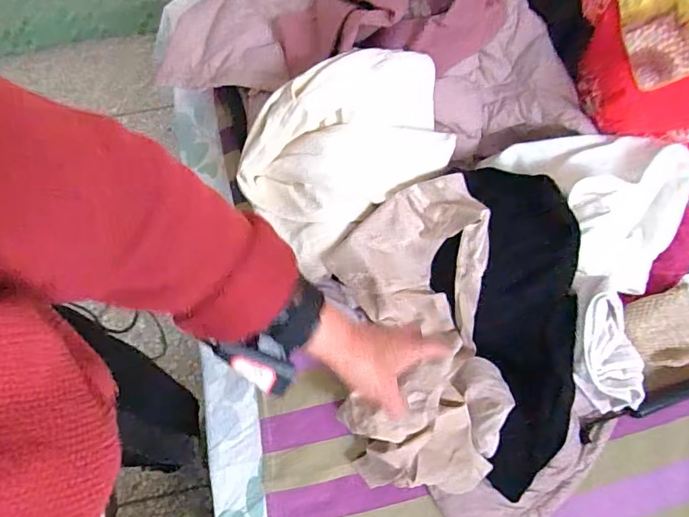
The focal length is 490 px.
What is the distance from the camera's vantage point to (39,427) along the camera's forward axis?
0.187m

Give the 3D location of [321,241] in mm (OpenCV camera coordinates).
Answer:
(-29, -22, 624)

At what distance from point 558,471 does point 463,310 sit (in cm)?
22.8

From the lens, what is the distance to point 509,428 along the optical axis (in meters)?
0.589

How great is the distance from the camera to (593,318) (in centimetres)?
53.5

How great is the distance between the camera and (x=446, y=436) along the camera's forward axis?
539 millimetres

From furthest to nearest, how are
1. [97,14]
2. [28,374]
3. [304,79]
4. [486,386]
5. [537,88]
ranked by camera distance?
1. [97,14]
2. [537,88]
3. [304,79]
4. [486,386]
5. [28,374]

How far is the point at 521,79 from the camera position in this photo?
69.9 centimetres

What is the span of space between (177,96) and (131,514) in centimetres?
87.3

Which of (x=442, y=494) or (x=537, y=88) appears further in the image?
(x=537, y=88)

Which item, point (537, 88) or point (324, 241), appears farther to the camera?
point (537, 88)

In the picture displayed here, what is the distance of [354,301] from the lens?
0.624 m

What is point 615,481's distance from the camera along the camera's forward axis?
0.621m

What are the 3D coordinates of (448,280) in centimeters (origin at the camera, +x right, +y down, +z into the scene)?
(12.9, 2.7, 60.1)

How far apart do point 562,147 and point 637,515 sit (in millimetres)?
473

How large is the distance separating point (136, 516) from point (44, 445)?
1.036 meters

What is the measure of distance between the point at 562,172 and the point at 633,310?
19.4 centimetres

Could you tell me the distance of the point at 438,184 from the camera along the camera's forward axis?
612mm

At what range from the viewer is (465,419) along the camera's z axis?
0.538 m

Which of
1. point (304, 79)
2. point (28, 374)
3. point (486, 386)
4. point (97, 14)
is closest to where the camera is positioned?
point (28, 374)

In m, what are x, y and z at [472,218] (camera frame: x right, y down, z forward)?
(0.149, -0.047, 0.564)

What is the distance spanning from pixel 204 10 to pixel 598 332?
739 millimetres

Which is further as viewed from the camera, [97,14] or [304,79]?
[97,14]
